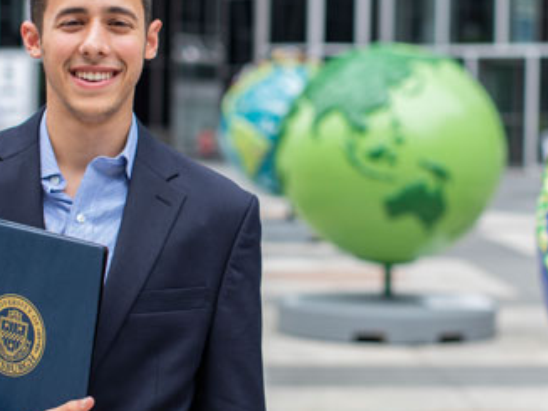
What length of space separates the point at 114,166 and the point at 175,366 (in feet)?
1.24

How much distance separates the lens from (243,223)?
2418 millimetres

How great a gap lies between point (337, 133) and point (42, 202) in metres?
7.36

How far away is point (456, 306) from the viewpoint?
1042cm

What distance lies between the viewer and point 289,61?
1845 cm

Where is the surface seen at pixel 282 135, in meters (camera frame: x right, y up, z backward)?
(0.07, 0.56, -10.46)

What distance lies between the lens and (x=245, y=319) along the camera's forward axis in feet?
7.89

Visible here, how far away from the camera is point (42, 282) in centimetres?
214

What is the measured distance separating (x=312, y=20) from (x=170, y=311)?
106ft

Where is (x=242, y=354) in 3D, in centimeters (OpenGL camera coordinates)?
(-6, -27, -240)

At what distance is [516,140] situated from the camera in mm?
34344

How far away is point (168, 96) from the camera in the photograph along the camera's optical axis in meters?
41.9

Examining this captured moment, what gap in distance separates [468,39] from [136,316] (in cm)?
3341

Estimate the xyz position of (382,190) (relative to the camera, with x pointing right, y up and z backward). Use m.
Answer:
(0.79, 0.11, -9.50)

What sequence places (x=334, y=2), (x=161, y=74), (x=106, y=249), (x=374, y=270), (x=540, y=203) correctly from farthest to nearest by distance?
1. (x=161, y=74)
2. (x=334, y=2)
3. (x=374, y=270)
4. (x=540, y=203)
5. (x=106, y=249)

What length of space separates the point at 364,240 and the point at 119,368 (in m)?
7.57

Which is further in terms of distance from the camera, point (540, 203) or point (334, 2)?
point (334, 2)

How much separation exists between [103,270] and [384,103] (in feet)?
24.7

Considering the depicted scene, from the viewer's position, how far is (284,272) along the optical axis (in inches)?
548

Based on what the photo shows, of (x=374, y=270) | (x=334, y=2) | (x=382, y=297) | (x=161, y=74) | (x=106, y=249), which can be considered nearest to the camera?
(x=106, y=249)

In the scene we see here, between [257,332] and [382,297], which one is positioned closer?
[257,332]

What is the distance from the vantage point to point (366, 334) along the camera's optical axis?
32.3ft

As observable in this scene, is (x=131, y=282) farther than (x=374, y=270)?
No
